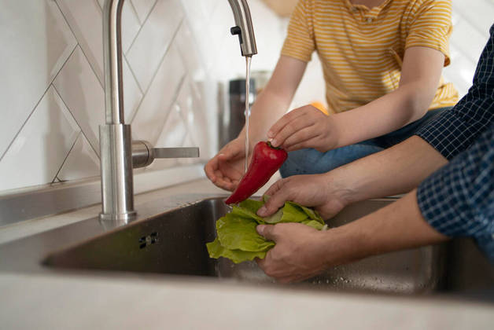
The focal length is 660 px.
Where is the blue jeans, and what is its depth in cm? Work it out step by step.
Location: (348, 151)
Edge pixels: (281, 173), (451, 107)
Size in pixels = sqrt((451 - 281)^2 + (173 - 107)^2) = 182 px
Physical size: about 39.4 cm
Depth = focal length * physical size / size in pixels = 660 * 39.4 / 182 = 142.9 cm
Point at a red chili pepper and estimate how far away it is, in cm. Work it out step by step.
Location: (258, 170)
Edge pixels: (233, 203), (276, 148)
Size in pixels = sqrt((276 - 233)^2 + (203 - 148)^2) = 70 px
Physical size: about 12.1 cm
Depth = focal length * physical size / size in pixels = 660 * 12.1 / 70 = 114.1 cm
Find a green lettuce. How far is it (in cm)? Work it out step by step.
Location: (245, 232)
Edge pixels: (206, 245), (313, 210)
Size in pixels = sqrt((313 - 206)^2 + (245 - 210)^2) = 113 px
Physical size: about 19.0 cm
Depth = focal length * physical size / size in pixels = 660 * 19.0 / 113 = 111.0 cm
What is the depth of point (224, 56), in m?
1.849
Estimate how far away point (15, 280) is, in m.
0.807
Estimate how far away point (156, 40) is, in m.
1.455
